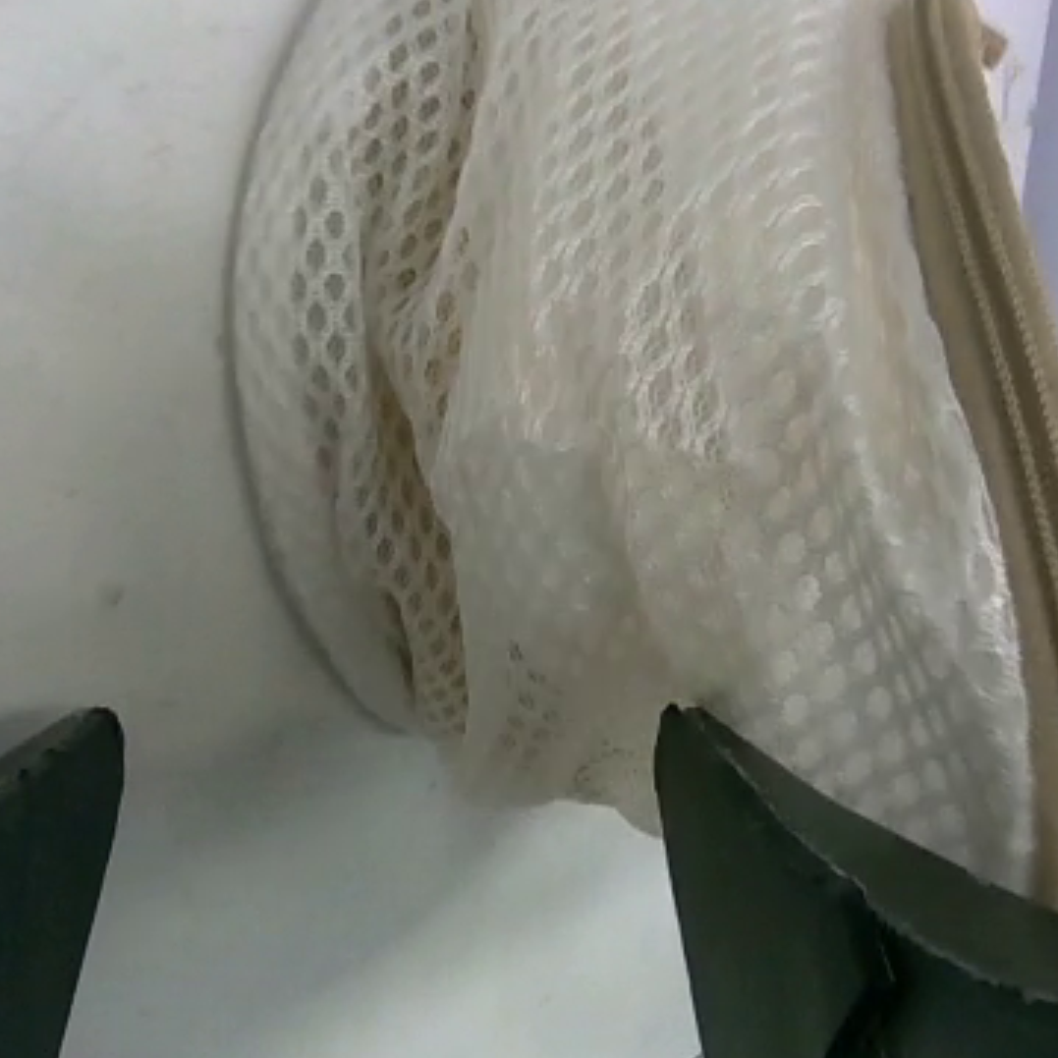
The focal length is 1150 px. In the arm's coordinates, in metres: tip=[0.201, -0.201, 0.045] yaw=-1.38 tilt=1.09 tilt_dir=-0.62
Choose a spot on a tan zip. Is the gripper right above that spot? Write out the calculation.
Tan zip: at (988, 299)
Where the gripper would land: (189, 676)
Error right in the picture ≈ 0.011 m
Error up in the picture ≈ 0.055 m
Picture right, in the arm's axes = (cos(yaw), sin(yaw)) = (cos(-1.38), sin(-1.38)) = (0.190, -0.982)
Picture up, in the arm's axes = (-sin(yaw), cos(yaw)) = (0.982, 0.190)
Move = error right * picture right + error up * picture up = 0.011 * (0.190, -0.982) + 0.055 * (0.982, 0.190) = (0.056, 0.000) m
Goal = tip + move = (0.201, -0.201) + (0.056, 0.000) = (0.257, -0.201) m
Distance to move = sqrt(0.056^2 + 0.000^2) = 0.056 m
Lined up (within 0.02 m)? 0.056 >= 0.02, so no
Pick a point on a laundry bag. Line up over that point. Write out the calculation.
Laundry bag: at (655, 372)
Where the gripper would land: (189, 676)
Error right in the picture ≈ 0.005 m
Error up in the picture ≈ 0.047 m
Picture right, in the arm's axes = (cos(yaw), sin(yaw)) = (cos(-1.38), sin(-1.38)) = (0.190, -0.982)
Picture up, in the arm's axes = (-sin(yaw), cos(yaw)) = (0.982, 0.190)
Move = error right * picture right + error up * picture up = 0.005 * (0.190, -0.982) + 0.047 * (0.982, 0.190) = (0.047, 0.004) m
Goal = tip + move = (0.201, -0.201) + (0.047, 0.004) = (0.248, -0.197) m
Distance to move = sqrt(0.047^2 + 0.004^2) = 0.047 m
Lined up before the move (within 0.02 m)? 0.047 >= 0.02, so no
